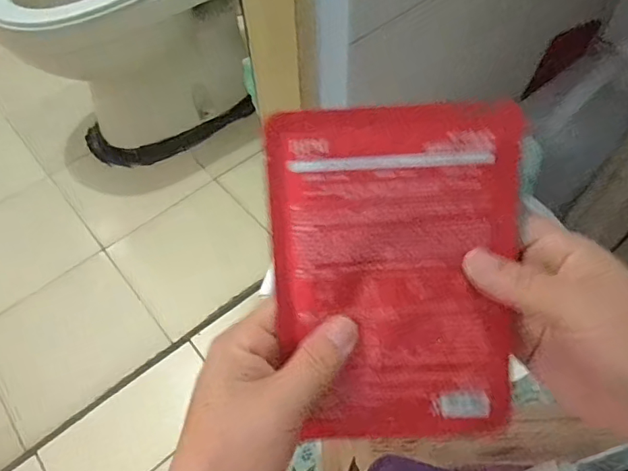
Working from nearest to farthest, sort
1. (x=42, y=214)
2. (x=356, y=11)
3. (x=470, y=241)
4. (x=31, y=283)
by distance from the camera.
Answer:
1. (x=470, y=241)
2. (x=356, y=11)
3. (x=31, y=283)
4. (x=42, y=214)

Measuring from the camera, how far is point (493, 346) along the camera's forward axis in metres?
0.251

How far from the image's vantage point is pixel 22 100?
4.436 feet

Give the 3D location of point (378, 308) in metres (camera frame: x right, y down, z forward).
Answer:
(0.032, 0.036, 0.245)

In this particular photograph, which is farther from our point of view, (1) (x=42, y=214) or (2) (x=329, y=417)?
(1) (x=42, y=214)

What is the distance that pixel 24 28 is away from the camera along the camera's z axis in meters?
0.950

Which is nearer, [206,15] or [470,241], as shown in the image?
[470,241]

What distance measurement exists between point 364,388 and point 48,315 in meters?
0.944

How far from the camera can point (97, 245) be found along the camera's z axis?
3.591ft

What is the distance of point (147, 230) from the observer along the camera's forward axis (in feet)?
3.714

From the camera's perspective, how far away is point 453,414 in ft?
0.837

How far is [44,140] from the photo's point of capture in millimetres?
1277

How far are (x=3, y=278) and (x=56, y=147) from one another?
1.276ft

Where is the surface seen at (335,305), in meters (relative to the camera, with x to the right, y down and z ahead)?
(0.011, 0.035, 0.243)

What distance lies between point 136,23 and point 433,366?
3.477 feet

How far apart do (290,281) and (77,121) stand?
4.212 ft

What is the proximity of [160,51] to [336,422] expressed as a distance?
106.6 cm

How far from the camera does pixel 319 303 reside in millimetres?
242

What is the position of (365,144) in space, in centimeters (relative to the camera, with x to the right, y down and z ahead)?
(2.4, -4.2, 22.6)

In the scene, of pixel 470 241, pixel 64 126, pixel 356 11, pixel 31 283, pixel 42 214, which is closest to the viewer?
pixel 470 241

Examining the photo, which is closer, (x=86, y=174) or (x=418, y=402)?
(x=418, y=402)

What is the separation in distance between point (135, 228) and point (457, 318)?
1.016 metres

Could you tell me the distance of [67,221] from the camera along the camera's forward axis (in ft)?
3.709
